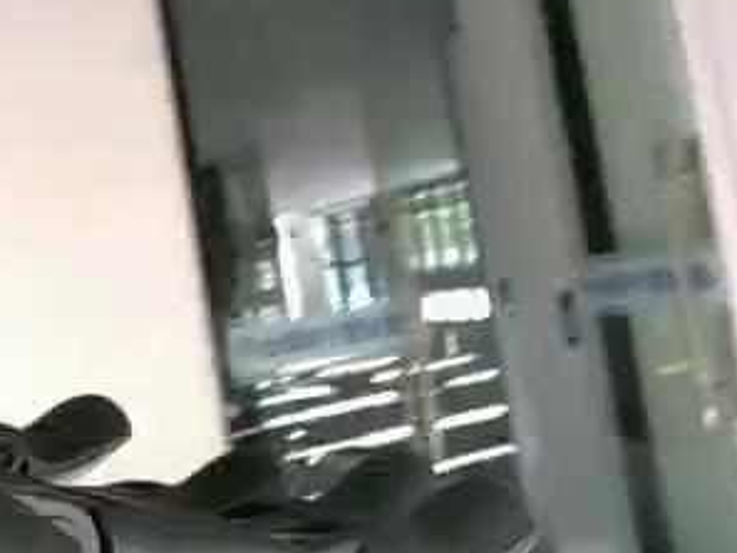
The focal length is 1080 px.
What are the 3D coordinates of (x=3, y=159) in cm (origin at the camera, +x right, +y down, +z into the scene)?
(-93.9, -29.9, 266.3)

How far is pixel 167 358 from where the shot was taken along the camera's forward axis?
287.5cm

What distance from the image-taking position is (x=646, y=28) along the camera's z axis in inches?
125.30

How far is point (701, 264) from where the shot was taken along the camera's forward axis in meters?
3.154

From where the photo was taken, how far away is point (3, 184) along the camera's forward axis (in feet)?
8.727

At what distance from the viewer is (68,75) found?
9.024 ft

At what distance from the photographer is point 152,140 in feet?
9.374

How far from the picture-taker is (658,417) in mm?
3445

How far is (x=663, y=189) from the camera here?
3.227 metres

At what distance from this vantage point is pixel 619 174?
3.391 m
